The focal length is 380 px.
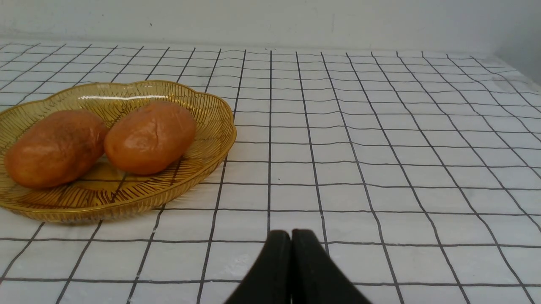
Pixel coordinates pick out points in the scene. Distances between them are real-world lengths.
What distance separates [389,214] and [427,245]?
4.5 cm

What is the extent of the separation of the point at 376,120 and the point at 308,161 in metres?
0.143

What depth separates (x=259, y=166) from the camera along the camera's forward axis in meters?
0.410

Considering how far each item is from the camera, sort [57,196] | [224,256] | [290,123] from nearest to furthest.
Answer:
[224,256] < [57,196] < [290,123]

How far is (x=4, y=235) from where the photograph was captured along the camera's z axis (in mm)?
313

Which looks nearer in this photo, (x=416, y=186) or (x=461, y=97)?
(x=416, y=186)

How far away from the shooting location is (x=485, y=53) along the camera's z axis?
755mm

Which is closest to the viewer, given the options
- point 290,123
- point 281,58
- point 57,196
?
point 57,196

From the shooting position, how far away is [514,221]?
349mm

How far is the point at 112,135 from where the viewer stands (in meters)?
0.352

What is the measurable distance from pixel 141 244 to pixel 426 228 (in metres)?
0.243

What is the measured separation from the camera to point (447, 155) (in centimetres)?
44.2

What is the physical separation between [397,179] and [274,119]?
0.181m

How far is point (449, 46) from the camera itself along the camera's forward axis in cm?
75.2

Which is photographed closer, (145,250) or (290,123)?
(145,250)

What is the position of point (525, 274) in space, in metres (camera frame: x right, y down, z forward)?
(0.192, 0.090, 0.299)

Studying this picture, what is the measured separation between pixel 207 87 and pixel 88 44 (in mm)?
305

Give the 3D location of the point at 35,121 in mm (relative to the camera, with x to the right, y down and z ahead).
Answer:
(-272, -42, 430)

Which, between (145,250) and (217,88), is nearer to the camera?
(145,250)

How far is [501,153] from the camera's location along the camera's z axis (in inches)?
17.69

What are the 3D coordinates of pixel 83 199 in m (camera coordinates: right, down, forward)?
(-0.179, 0.037, 0.355)

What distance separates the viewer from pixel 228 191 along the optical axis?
37.3cm

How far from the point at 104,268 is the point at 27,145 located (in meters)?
0.131
